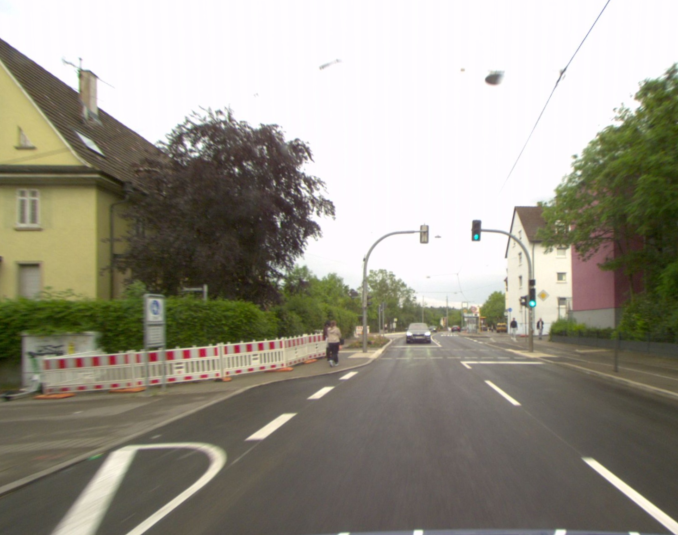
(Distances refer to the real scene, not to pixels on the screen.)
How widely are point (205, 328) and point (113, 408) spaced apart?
16.4 ft

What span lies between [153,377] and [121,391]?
37.3 inches

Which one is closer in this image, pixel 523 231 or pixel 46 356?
pixel 46 356

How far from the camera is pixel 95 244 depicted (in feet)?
65.0

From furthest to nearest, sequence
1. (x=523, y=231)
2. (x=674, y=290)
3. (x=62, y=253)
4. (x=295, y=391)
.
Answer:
1. (x=523, y=231)
2. (x=62, y=253)
3. (x=674, y=290)
4. (x=295, y=391)

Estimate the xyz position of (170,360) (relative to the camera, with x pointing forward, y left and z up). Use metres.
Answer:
(12.37, 4.41, -2.60)

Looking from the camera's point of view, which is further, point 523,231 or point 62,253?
point 523,231

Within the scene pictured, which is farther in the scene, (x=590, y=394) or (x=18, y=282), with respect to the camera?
(x=18, y=282)

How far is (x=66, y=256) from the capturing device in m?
19.9

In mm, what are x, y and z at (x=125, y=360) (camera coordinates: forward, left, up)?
(12084, 5389, -2505)

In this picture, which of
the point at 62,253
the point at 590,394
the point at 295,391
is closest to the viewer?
the point at 590,394

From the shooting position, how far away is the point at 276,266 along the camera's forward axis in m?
22.7

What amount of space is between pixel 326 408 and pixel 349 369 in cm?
611

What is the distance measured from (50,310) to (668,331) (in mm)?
21459

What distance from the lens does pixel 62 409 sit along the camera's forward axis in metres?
11.0

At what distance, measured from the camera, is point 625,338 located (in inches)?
684

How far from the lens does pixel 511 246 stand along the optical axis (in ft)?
164

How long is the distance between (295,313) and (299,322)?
2129 mm

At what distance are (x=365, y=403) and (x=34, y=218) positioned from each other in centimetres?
1791

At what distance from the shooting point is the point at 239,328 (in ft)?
51.8

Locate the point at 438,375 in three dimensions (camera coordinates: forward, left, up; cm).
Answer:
(1173, -298, -315)

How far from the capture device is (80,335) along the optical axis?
549 inches

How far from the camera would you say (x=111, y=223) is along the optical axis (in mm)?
20763
